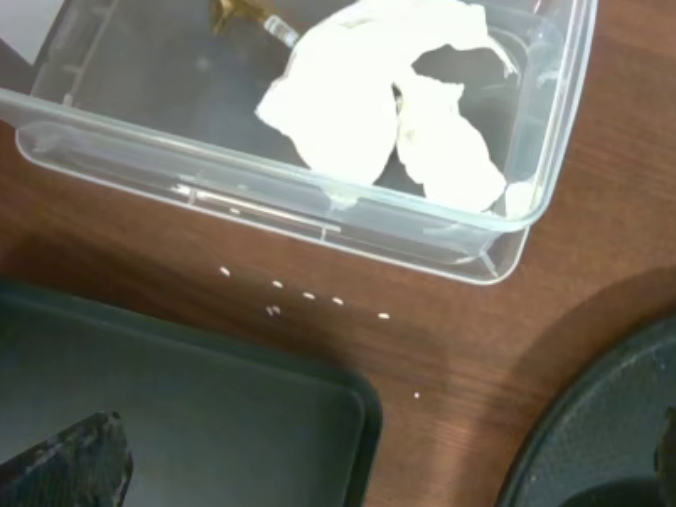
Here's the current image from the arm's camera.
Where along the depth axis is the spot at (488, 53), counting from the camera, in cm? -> 35.9 cm
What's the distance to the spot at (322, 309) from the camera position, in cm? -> 33.2 cm
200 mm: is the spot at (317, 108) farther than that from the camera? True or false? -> true
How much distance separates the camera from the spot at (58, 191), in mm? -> 365 mm
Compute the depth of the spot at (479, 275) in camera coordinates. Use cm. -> 32.4 cm
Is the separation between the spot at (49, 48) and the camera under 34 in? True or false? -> true
